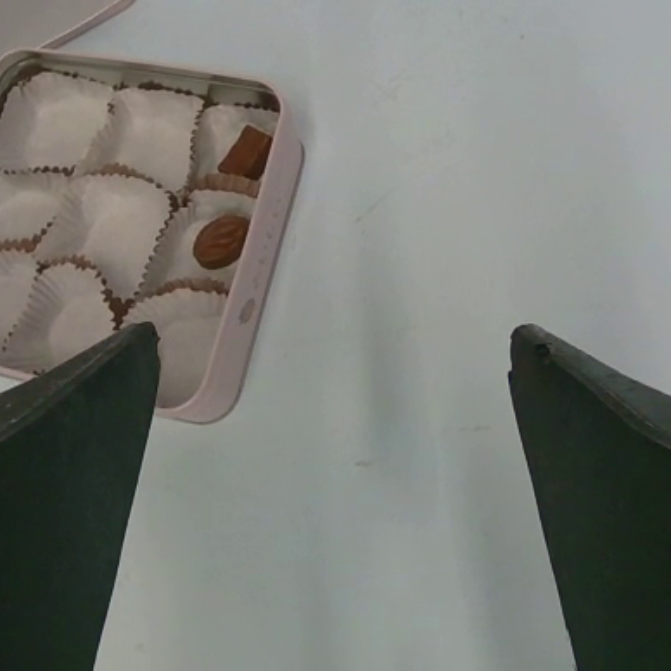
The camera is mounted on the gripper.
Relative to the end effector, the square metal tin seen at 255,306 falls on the left.
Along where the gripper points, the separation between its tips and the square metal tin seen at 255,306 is 12.7 centimeters.
